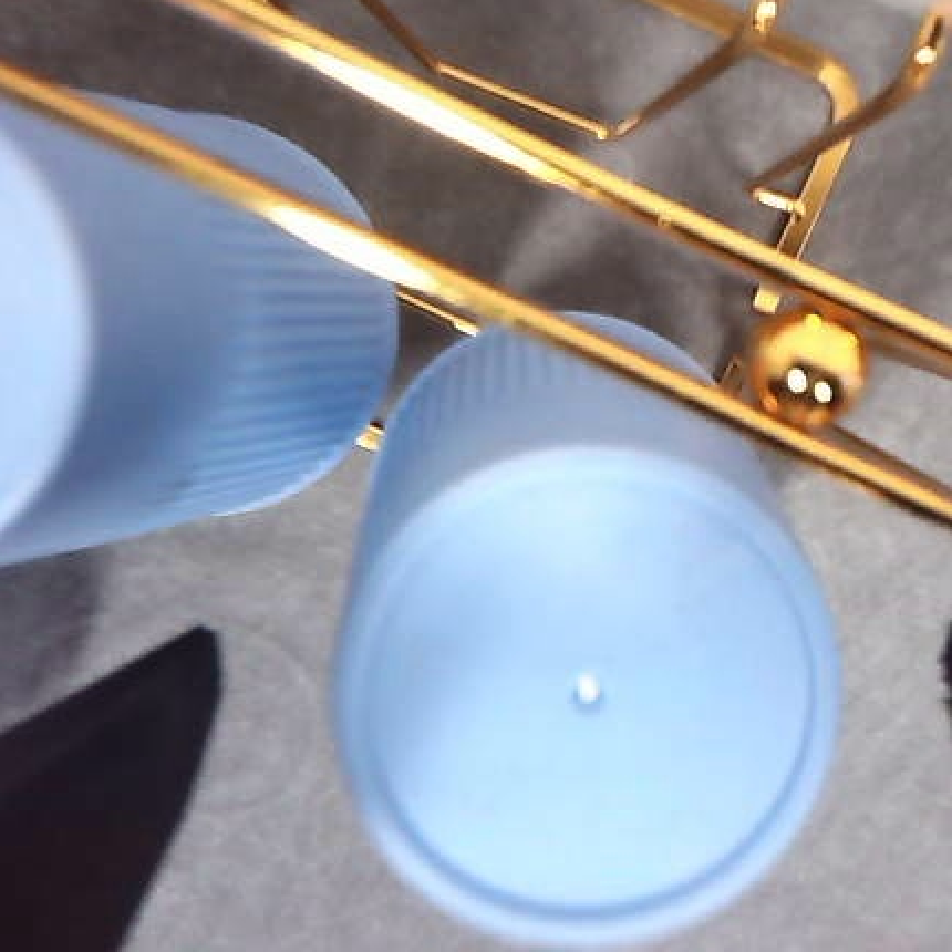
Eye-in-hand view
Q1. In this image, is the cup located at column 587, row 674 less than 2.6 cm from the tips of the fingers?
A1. Yes.

